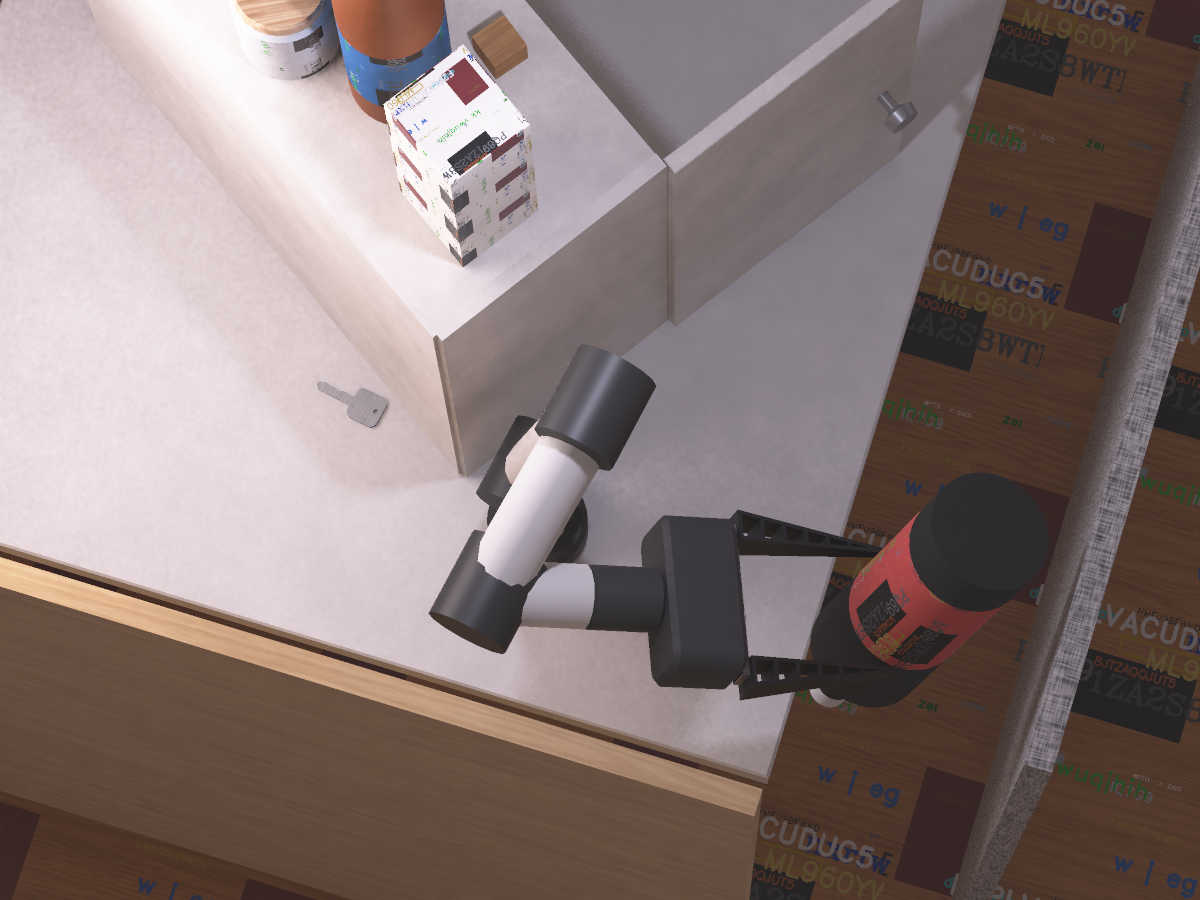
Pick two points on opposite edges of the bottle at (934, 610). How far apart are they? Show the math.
Actual size ≈ 8.7 cm
Opposite edges: (878, 553), (965, 641)
Apparent size = √((965 - 878)² + (641 - 553)²) = 124 px
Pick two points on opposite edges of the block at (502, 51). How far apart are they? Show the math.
Actual size ≈ 3.4 cm
Opposite edges: (486, 27), (513, 67)
Apparent size = √((513 - 486)² + (67 - 27)²) = 48 px
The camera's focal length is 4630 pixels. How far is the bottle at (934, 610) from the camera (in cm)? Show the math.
Distance = focal length · actual size / apparent size = 4630 · 8.7 / 124 = 324.8 cm
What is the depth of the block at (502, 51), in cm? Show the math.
Distance = focal length · actual size / apparent size = 4630 · 3.4 / 48 = 328.0 cm
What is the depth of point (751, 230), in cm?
360.5
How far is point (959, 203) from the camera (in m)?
4.56
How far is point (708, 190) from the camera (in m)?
3.40
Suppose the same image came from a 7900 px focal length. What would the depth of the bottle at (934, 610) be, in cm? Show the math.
Distance = focal length · actual size / apparent size = 7900 · 8.7 / 124 = 554.3 cm
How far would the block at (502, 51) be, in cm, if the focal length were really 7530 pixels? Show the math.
Distance = focal length · actual size / apparent size = 7530 · 3.4 / 48 = 533.4 cm
